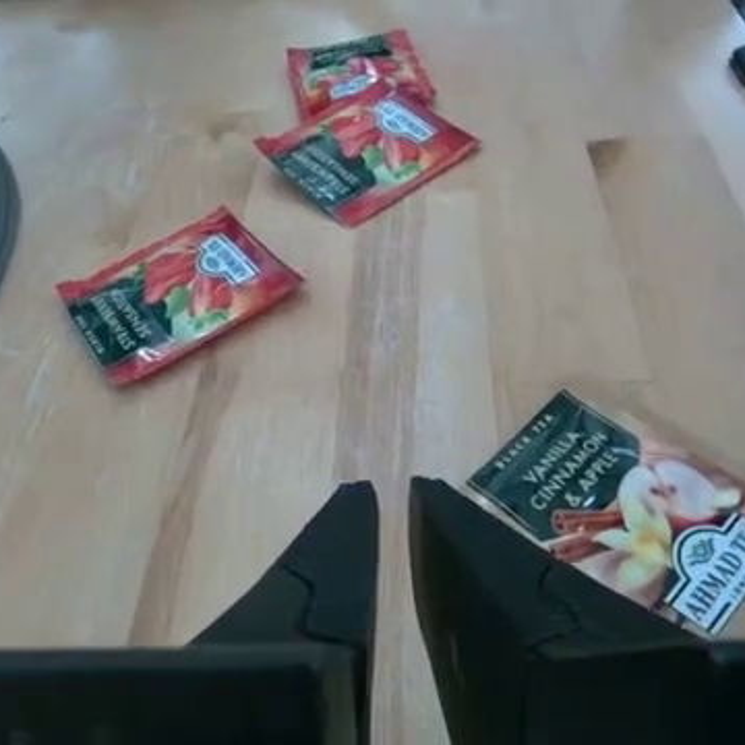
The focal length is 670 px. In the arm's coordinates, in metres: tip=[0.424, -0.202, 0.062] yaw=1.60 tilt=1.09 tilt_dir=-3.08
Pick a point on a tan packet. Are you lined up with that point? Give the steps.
Tan packet: at (704, 545)
Spot straight below the gripper: (384, 647)
Offset right in the picture ≈ 0.077 m
Offset up in the picture ≈ 0.018 m
Picture right, in the arm's axes = (cos(yaw), sin(yaw)) = (cos(1.60), sin(1.60)) = (-0.029, 1.000)
Picture up, in the arm's axes = (-sin(yaw), cos(yaw)) = (-1.000, -0.029)
Move = offset right × picture right + offset up × picture up = 0.077 × (-0.029, 1.000) + 0.018 × (-1.000, -0.029) = (-0.020, 0.076) m
Target = tip + move = (0.424, -0.202) + (-0.020, 0.076) = (0.404, -0.126) m
Length of the move = √((-0.020)² + 0.076²) = 0.079 m
Lined up (within 0.02 m)? 0.079 ≥ 0.02, so no
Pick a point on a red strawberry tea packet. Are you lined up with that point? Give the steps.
Red strawberry tea packet: at (176, 292)
Spot straight below the gripper: (384, 647)
Offset right in the picture ≈ -0.067 m
Offset up in the picture ≈ 0.127 m
Picture right, in the arm's axes = (cos(yaw), sin(yaw)) = (cos(1.60), sin(1.60)) = (-0.029, 1.000)
Picture up, in the arm's axes = (-sin(yaw), cos(yaw)) = (-1.000, -0.029)
Move = offset right × picture right + offset up × picture up = -0.067 × (-0.029, 1.000) + 0.127 × (-1.000, -0.029) = (-0.125, -0.071) m
Target = tip + move = (0.424, -0.202) + (-0.125, -0.071) = (0.299, -0.273) m
Length of the move = √((-0.125)² + (-0.071)²) = 0.144 m
Lined up (within 0.02 m)? 0.144 ≥ 0.02, so no
